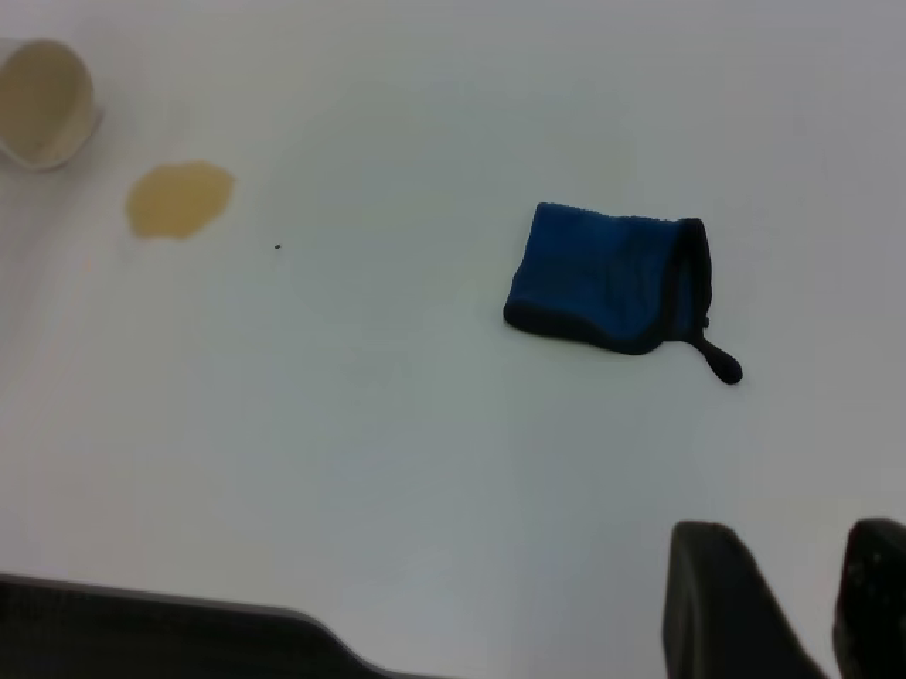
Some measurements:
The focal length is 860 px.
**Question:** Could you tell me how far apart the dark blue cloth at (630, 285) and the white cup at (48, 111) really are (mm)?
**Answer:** 445

